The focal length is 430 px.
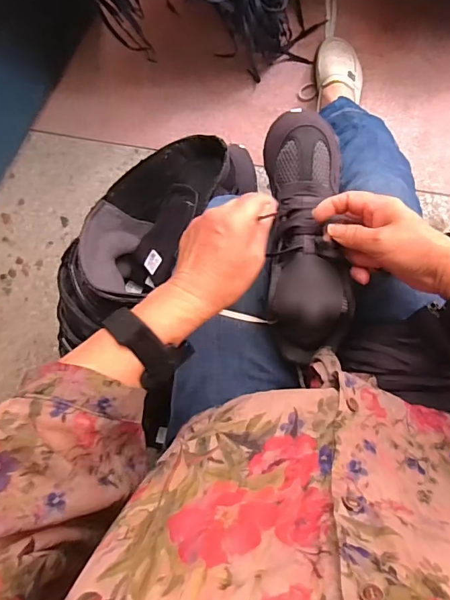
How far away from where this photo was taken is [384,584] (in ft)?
0.67

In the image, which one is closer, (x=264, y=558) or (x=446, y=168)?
(x=264, y=558)

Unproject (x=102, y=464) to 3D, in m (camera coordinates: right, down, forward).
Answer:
(-0.085, 0.117, 0.326)

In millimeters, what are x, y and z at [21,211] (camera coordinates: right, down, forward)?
(-434, -195, 995)

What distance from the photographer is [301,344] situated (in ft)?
1.53

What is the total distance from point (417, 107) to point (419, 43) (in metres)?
0.12

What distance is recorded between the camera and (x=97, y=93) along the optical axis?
3.042 feet

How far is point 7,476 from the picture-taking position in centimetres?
26.8

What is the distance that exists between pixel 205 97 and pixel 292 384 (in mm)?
667

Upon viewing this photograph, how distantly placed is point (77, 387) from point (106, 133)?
0.78m

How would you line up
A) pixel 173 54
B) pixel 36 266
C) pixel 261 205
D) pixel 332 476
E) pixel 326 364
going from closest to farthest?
pixel 332 476 < pixel 261 205 < pixel 326 364 < pixel 173 54 < pixel 36 266

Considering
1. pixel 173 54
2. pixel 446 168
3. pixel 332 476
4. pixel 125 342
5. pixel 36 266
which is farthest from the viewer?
pixel 36 266

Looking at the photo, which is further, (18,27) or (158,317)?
(18,27)

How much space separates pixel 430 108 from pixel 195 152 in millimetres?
512

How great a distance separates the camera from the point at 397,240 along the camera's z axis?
0.34 m

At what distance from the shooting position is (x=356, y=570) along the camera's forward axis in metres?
0.21

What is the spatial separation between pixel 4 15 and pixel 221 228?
70.9 centimetres

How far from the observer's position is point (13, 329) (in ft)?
3.40

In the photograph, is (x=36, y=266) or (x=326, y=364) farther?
(x=36, y=266)

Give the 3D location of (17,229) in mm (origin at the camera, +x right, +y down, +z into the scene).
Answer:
(-444, -156, 1000)

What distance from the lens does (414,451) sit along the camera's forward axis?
31.5 cm

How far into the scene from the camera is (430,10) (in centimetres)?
75.0

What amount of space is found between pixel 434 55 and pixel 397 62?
71 millimetres
